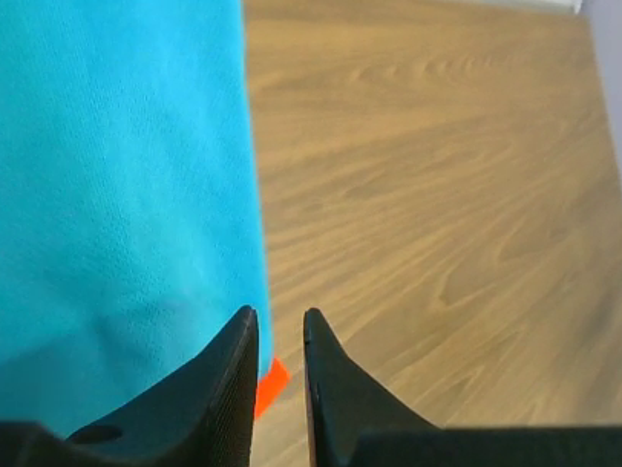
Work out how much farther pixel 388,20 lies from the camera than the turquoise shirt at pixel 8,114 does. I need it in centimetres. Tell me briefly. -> The range offset of pixel 388,20 beyond the turquoise shirt at pixel 8,114 is 29.6 centimetres.
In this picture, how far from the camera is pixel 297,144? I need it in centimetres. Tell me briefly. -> Pixel 297,144 lies at roughly 35.6 centimetres from the camera.
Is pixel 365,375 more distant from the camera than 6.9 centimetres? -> Yes.
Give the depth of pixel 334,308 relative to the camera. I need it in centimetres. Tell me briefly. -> From the viewpoint of this photo, pixel 334,308 is 36.2 centimetres away.
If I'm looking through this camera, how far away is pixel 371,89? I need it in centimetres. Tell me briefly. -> Pixel 371,89 is at a depth of 42.1 centimetres.
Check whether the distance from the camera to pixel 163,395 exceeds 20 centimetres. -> No.
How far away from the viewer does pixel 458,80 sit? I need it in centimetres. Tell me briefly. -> The estimated depth of pixel 458,80 from the camera is 52.2 centimetres.
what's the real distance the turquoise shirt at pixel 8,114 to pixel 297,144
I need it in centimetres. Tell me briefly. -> Pixel 297,144 lies at a distance from the turquoise shirt at pixel 8,114 of about 21.5 centimetres.
